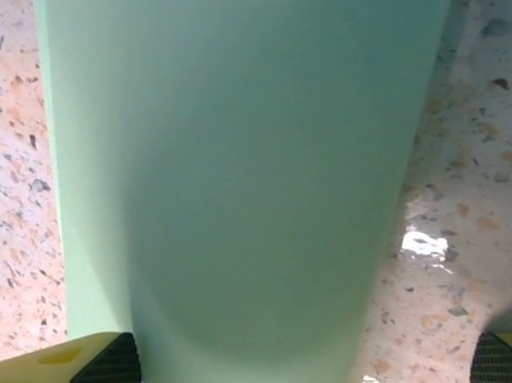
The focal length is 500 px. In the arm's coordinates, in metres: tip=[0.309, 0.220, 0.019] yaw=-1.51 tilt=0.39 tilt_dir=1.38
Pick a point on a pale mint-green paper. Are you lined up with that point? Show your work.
Pale mint-green paper: pixel (241, 17)
Going straight down, the gripper lands at: (324, 327)
Offset right in the image ≈ -0.013 m
Offset up in the image ≈ 0.061 m
Image right, in the arm's axes = (cos(yaw), sin(yaw)) = (cos(-1.51), sin(-1.51)) = (0.061, -0.998)
Image up, in the arm's axes = (-sin(yaw), cos(yaw)) = (0.998, 0.061)
Move = offset right · image right + offset up · image up = -0.013 · (0.061, -0.998) + 0.061 · (0.998, 0.061) = (0.060, 0.017) m
Goal = tip + move = (0.309, 0.220) + (0.060, 0.017) = (0.369, 0.237) m
Length of the move = √(0.060² + 0.017²) = 0.062 m
Lined up (within 0.02 m)? 0.062 ≥ 0.02, so no
